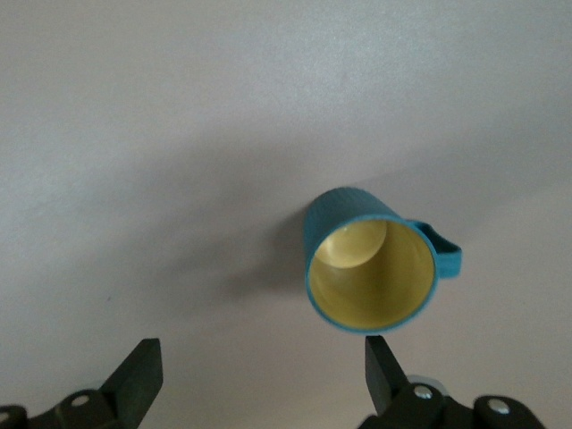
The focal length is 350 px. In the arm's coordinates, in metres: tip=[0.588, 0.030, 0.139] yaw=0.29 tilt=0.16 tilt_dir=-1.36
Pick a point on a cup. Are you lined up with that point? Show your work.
Cup: at (376, 264)
Going straight down, the gripper lands at: (276, 235)
Offset right in the image ≈ 0.088 m
Offset up in the image ≈ -0.022 m
Image right, in the arm's axes = (cos(yaw), sin(yaw)) = (cos(0.29), sin(0.29)) = (0.958, 0.286)
Image up, in the arm's axes = (-sin(yaw), cos(yaw)) = (-0.286, 0.958)
Move = offset right * image right + offset up * image up = 0.088 * (0.958, 0.286) + (-0.022) * (-0.286, 0.958) = (0.091, 0.004) m
New position = tip + move = (0.588, 0.030) + (0.091, 0.004) = (0.679, 0.034) m
Distance to move = sqrt(0.091^2 + 0.004^2) = 0.091 m
Lined up (within 0.02 m)? 0.091 >= 0.02, so no
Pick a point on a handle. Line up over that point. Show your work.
Handle: at (450, 254)
Going straight down, the gripper lands at: (276, 235)
Offset right in the image ≈ 0.134 m
Offset up in the image ≈ 0.002 m
Image right, in the arm's axes = (cos(yaw), sin(yaw)) = (cos(0.29), sin(0.29)) = (0.958, 0.286)
Image up, in the arm's axes = (-sin(yaw), cos(yaw)) = (-0.286, 0.958)
Move = offset right * image right + offset up * image up = 0.134 * (0.958, 0.286) + 0.002 * (-0.286, 0.958) = (0.128, 0.040) m
New position = tip + move = (0.588, 0.030) + (0.128, 0.040) = (0.716, 0.070) m
Distance to move = sqrt(0.128^2 + 0.040^2) = 0.134 m
Lined up before the move (within 0.02 m)? 0.134 >= 0.02, so no
